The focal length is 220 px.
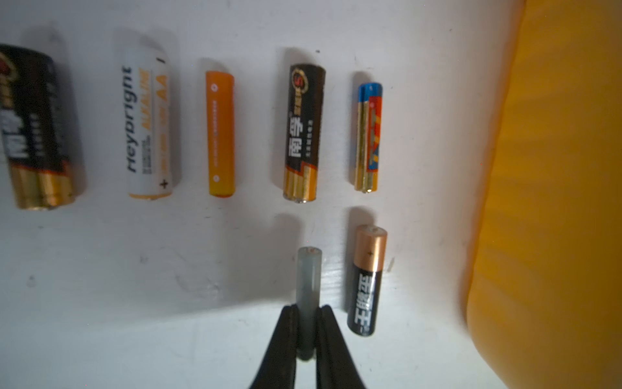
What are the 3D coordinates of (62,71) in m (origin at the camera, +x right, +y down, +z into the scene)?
(-0.089, -0.040, 0.078)

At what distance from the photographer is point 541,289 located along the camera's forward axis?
0.274 feet

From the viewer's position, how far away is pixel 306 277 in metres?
0.09

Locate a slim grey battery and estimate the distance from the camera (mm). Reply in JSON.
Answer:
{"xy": [308, 279], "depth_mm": 88}

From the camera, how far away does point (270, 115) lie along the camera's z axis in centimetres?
9.1

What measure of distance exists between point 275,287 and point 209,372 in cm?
5.3

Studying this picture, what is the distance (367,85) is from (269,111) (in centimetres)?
4.1

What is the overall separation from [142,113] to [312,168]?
0.199ft

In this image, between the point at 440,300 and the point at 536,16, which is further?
the point at 440,300

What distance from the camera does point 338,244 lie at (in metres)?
0.11

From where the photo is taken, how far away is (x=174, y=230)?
0.09 metres

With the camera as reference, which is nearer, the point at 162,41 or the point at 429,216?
the point at 162,41

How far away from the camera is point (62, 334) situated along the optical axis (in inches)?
3.71

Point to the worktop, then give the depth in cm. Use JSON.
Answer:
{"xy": [101, 286], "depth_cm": 9.3}

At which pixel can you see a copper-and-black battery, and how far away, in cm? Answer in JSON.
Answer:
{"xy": [366, 286], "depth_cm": 9.9}

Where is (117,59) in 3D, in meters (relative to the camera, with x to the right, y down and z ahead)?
(-0.070, -0.045, 0.080)

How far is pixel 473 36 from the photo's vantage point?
0.319 feet

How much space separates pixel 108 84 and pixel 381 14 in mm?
110

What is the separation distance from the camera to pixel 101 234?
0.294 ft

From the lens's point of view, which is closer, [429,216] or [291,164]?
[291,164]
